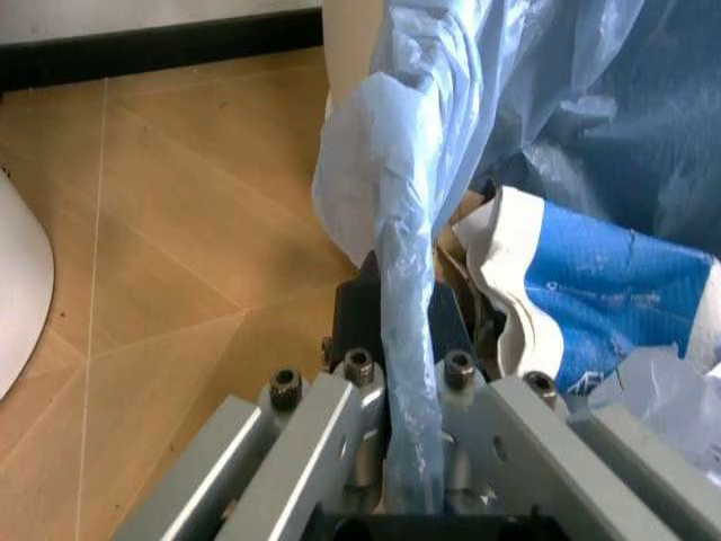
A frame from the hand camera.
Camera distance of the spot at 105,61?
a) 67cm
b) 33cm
a
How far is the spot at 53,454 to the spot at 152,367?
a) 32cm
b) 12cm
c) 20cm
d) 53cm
b
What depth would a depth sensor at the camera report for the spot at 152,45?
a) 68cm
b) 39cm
a
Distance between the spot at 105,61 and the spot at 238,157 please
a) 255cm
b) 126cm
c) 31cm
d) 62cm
c
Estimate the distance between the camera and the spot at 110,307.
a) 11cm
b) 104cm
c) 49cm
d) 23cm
c
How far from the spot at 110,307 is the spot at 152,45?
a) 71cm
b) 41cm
b
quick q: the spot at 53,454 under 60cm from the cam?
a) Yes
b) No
a
